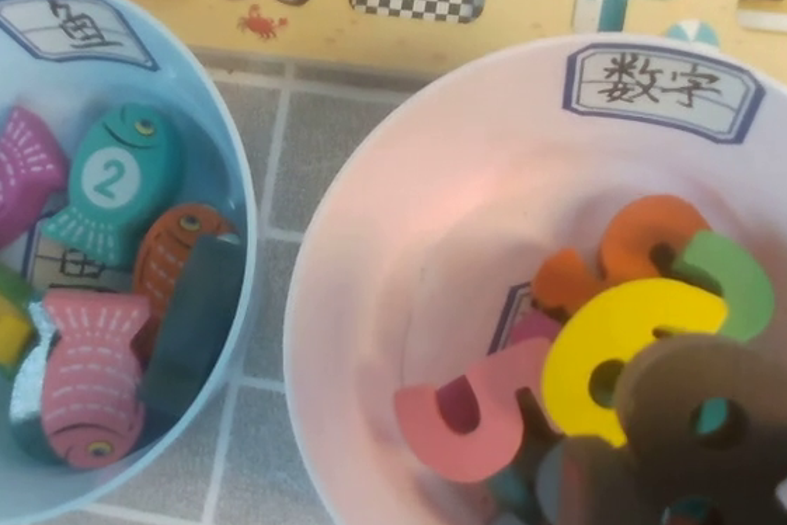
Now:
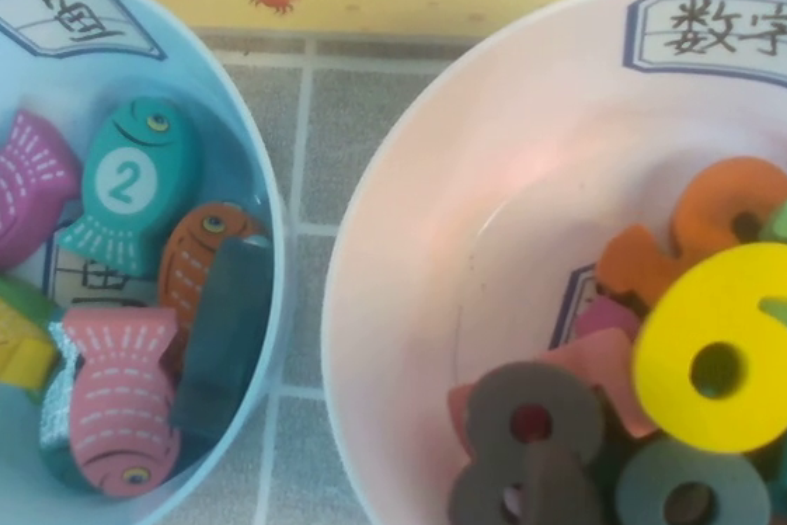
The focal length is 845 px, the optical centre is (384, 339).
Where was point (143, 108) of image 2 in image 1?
[132, 113]
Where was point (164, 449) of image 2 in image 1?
[128, 426]
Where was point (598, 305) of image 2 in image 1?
[530, 318]
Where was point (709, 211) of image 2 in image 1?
[631, 240]
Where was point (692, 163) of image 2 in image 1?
[620, 199]
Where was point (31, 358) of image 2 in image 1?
[8, 334]
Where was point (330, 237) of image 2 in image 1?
[295, 243]
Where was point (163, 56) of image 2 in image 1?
[156, 68]
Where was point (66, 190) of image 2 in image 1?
[53, 182]
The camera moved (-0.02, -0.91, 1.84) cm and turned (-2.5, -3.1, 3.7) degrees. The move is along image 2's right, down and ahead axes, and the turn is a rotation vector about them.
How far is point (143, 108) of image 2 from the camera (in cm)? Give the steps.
In image 1: (132, 113)
Lens distortion: small
With the camera's turn undone = (132, 113) rotated by (2.5, 3.1, -3.7) degrees = (163, 92)
Shift in x = 163 - 143 = 20 px
Pixels from centre = 163 - 384 = -221 px
Depth = (focal length * move right - pixels from centre * move ahead) / shift = (845 * (-0.02) - (-221) * 1.84) / 20 = (-16.9 - (-406.64)) / 20 = 389.74 / 20 = 19.5 cm
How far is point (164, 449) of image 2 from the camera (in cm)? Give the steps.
In image 1: (128, 426)
Lens distortion: small
With the camera's turn undone = (128, 426) rotated by (2.5, 3.1, -3.7) degrees = (183, 402)
Shift in y = 402 - 449 = -47 px
Pixels from centre = 402 - 339 = 63 px
Depth = (focal length * move down - pixels from centre * move ahead) / shift = (845 * (-0.91) - 63 * 1.84) / (-47) = (-768.95 - 115.92) / (-47) = -884.87 / (-47) = 18.8 cm
